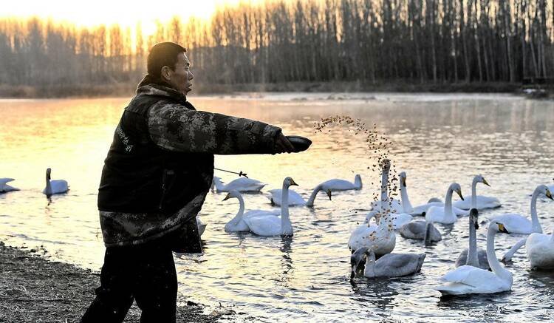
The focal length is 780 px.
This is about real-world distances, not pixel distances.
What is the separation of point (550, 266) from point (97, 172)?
10.3m

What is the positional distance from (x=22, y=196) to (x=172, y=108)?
1012cm

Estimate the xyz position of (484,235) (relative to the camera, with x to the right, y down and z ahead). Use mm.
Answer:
(2497, 887, 9422)

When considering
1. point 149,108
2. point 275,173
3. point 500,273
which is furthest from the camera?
point 275,173

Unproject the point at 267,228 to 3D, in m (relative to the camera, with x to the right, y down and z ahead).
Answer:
(-0.11, 0.80, 9.49)

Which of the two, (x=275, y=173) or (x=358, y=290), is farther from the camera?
(x=275, y=173)

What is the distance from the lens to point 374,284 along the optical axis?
723 cm

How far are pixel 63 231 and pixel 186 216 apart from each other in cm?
645

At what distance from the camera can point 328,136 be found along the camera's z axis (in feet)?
77.3

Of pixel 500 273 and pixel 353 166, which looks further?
pixel 353 166

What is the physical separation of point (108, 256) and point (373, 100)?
4582 cm

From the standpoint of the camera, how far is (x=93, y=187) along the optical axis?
44.7 ft

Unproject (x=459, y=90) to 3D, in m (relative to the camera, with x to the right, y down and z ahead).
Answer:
(12.84, -5.00, 55.34)

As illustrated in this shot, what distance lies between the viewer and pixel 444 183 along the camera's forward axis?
1368 centimetres

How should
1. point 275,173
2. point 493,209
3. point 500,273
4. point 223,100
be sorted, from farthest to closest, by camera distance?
point 223,100 > point 275,173 > point 493,209 > point 500,273

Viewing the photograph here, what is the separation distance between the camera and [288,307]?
6.41 metres

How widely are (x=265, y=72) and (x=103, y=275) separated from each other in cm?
7438

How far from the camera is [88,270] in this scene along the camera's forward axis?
7.30 metres

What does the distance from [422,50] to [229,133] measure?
6539cm

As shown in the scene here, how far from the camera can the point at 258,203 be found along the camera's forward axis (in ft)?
41.1

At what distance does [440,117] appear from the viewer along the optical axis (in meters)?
31.5

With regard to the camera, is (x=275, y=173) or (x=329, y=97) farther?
(x=329, y=97)

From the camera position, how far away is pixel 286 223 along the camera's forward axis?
31.4 feet
